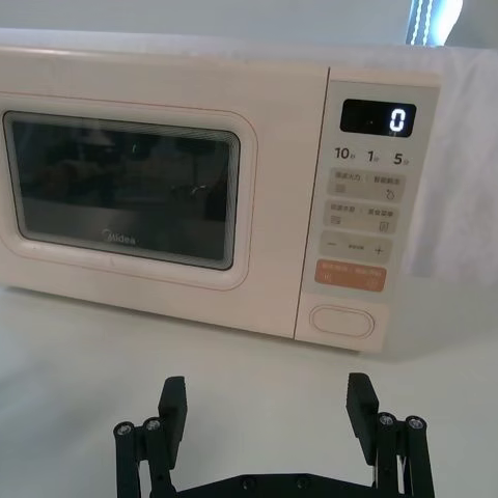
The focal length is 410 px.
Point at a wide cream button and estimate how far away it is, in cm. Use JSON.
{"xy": [341, 321], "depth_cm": 36.9}
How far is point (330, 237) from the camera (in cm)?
34.2
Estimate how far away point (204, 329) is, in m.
0.41
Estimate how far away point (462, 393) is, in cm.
35.5
